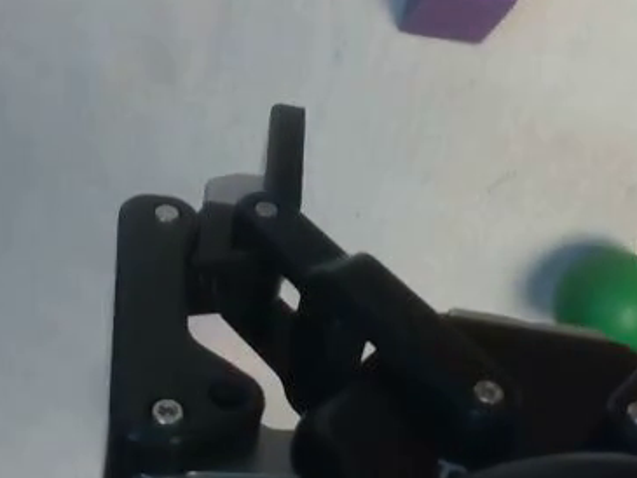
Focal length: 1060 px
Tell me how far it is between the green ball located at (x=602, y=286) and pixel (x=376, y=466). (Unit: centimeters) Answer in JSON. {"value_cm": 29.0}
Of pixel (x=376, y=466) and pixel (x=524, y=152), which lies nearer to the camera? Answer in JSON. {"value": "pixel (x=376, y=466)"}
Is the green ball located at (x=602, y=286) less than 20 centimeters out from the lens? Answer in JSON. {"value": false}
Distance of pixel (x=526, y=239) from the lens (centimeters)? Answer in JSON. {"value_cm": 42.5}
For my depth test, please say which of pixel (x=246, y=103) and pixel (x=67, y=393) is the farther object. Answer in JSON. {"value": "pixel (x=67, y=393)"}
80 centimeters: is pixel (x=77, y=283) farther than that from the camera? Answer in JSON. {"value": false}
